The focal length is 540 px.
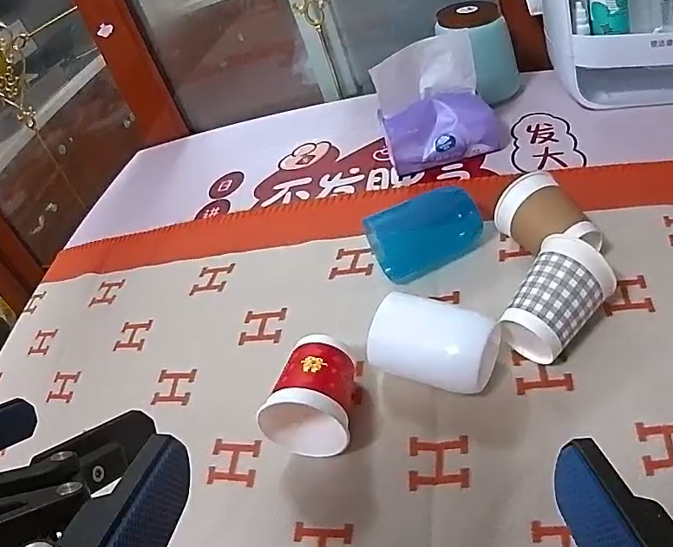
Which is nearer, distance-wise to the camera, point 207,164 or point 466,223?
point 466,223

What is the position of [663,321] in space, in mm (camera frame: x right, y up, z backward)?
(283, -38, -398)

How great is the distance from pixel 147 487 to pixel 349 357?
34.8 cm

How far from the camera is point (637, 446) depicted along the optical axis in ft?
1.087

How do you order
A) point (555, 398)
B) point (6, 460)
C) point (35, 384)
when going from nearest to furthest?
point (555, 398) → point (6, 460) → point (35, 384)

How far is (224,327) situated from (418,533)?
1.008 feet

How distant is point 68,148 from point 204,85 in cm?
50.7

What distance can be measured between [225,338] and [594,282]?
36.4 centimetres

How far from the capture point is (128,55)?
87.7cm

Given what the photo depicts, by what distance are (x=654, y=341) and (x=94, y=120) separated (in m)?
1.220

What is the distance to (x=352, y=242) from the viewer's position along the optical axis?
59.6 cm

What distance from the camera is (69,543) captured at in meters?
0.077

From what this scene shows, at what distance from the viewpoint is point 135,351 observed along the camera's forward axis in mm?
579

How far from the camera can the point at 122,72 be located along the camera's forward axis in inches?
35.56

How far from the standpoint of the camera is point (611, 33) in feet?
1.879

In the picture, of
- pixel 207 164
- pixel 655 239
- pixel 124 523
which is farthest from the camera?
pixel 207 164

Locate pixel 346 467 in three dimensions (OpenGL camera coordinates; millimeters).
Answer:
(7, -153, -401)

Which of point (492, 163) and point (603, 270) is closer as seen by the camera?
point (603, 270)

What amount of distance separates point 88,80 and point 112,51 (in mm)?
233

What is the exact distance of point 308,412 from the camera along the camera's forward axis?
39.9 centimetres

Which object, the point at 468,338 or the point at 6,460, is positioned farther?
the point at 6,460

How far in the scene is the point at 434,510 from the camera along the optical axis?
1.159 feet

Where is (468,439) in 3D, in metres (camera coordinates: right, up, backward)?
(0.101, -0.127, -0.384)
